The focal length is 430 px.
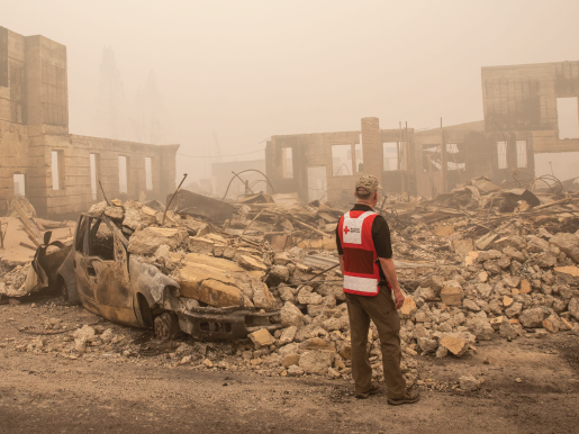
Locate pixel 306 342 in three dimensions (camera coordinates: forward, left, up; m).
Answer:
(4.26, -0.17, -1.25)

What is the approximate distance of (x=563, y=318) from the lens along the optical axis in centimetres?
489

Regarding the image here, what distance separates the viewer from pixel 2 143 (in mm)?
15782

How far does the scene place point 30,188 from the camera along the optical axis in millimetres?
17033

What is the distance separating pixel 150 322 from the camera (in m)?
4.84

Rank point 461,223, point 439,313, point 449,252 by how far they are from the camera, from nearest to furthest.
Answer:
point 439,313, point 449,252, point 461,223

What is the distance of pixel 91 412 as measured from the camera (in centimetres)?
311

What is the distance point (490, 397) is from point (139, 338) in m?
3.60

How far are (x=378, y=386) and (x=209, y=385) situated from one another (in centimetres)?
142

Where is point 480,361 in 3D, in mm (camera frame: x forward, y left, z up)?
(4061, -1818, -1374)

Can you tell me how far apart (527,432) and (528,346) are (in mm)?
1915

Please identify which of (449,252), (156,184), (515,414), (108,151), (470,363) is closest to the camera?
(515,414)

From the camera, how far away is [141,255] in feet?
16.2

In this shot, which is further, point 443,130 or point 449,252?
point 443,130

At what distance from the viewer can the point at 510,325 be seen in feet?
15.7

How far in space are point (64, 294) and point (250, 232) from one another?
5.50m

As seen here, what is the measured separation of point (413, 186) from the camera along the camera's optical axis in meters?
24.7

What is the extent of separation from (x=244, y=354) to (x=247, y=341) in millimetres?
234

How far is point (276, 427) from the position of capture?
2.86 meters

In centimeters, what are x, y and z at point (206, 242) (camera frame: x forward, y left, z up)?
(558, 109, -33)

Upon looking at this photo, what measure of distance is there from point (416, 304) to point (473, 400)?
1912mm

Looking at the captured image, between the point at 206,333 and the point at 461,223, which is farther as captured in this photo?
the point at 461,223

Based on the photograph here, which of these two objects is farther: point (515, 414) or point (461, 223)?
point (461, 223)
